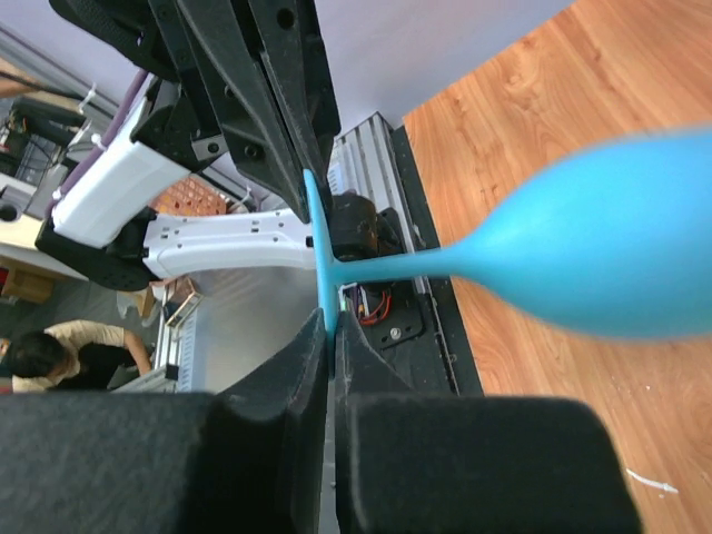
**Question:** what is distance of the spot at pixel column 255, row 111 to the camera
a) 77 millimetres b) 169 millimetres
**Answer:** b) 169 millimetres

**Question:** Tell me: the spot at pixel column 207, row 275 or the spot at pixel column 619, row 267, which is nearer the camera?
a) the spot at pixel column 207, row 275 b) the spot at pixel column 619, row 267
**Answer:** b) the spot at pixel column 619, row 267

**Question:** For this image, determine the depth of the spot at pixel column 609, row 480.
a) 16 millimetres b) 55 millimetres c) 30 millimetres d) 103 millimetres
**Answer:** c) 30 millimetres

**Question:** please estimate depth for the spot at pixel column 686, row 421
a) 340 millimetres b) 611 millimetres
**Answer:** a) 340 millimetres

**Question:** Is the spot at pixel column 525, row 99 at less than 1000 millimetres from the camera?
a) Yes b) No
**Answer:** a) Yes

**Question:** Does the spot at pixel column 703, row 274 sit beyond the 60 millimetres mark from the camera?
a) Yes b) No
**Answer:** a) Yes

**Question:** How long would a straight line from the spot at pixel column 207, row 275 to the spot at pixel column 255, row 111 be?
a) 104 millimetres b) 202 millimetres c) 391 millimetres d) 758 millimetres
**Answer:** d) 758 millimetres

